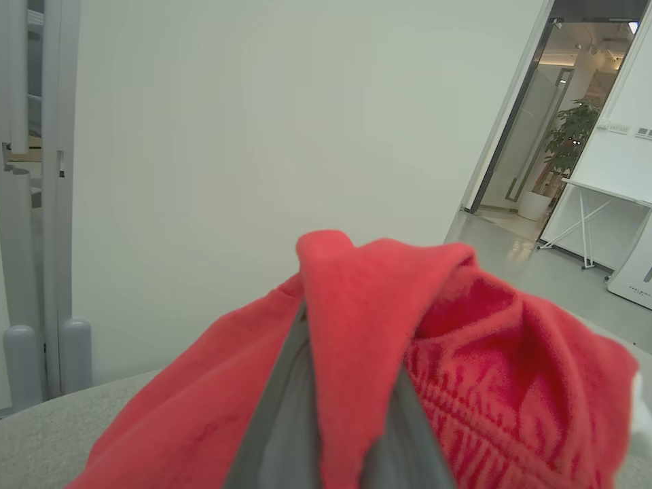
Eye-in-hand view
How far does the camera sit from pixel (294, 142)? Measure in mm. 557 mm
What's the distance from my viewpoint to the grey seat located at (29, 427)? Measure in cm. 24.1 cm
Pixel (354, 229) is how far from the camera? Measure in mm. 723 mm
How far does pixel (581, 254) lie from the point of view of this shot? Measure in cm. 277.9 cm
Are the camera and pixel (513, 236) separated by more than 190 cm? Yes
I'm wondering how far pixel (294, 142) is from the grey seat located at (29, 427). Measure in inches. 18.7 in
